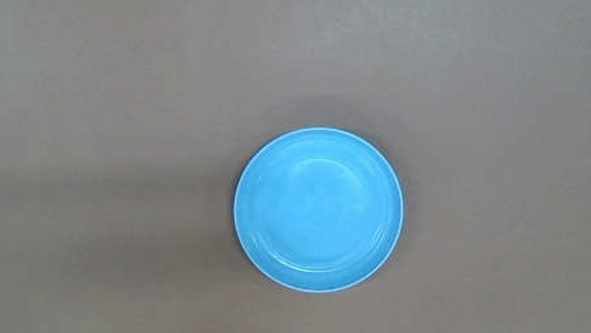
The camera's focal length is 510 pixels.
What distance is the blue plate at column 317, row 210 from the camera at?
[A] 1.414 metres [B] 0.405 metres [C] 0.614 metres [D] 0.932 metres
[C] 0.614 metres
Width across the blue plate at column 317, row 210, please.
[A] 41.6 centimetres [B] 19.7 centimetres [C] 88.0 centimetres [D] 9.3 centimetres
[B] 19.7 centimetres
